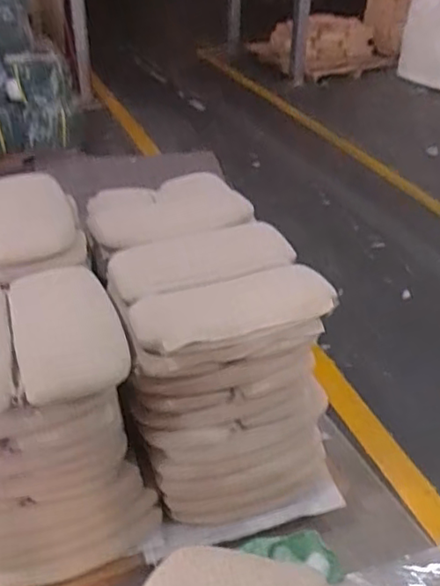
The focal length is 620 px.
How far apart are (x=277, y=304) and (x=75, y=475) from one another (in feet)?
1.883

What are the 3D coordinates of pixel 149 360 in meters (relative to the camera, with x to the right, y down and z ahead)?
(-0.148, 0.142, 1.273)

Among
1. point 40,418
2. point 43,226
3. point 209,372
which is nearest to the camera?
point 40,418

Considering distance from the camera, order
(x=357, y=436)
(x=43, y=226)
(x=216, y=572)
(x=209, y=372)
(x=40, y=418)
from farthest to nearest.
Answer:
(x=357, y=436) → (x=43, y=226) → (x=209, y=372) → (x=40, y=418) → (x=216, y=572)

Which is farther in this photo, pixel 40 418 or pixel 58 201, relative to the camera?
pixel 58 201

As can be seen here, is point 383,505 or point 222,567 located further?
point 383,505

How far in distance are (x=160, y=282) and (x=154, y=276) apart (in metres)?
0.032

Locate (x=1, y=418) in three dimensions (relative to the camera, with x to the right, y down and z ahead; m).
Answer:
(-0.403, 0.232, 1.115)

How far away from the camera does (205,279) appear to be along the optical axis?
146.1 centimetres

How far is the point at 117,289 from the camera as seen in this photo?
1.529 metres

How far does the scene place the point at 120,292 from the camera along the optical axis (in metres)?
1.493

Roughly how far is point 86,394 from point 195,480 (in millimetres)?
444

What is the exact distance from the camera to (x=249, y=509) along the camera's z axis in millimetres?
1534

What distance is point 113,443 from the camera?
1250mm

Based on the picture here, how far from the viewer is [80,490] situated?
52.21 inches

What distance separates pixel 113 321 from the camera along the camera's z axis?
4.478 ft

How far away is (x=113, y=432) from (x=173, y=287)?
15.12 inches

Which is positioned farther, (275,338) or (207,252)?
(207,252)

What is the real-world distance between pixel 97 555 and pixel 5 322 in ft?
1.914

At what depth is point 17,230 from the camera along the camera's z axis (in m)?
1.688

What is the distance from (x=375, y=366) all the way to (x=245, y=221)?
99.8cm

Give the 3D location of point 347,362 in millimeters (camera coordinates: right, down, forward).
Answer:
(499, 278, 2407)

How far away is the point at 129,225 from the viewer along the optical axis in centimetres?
181.8
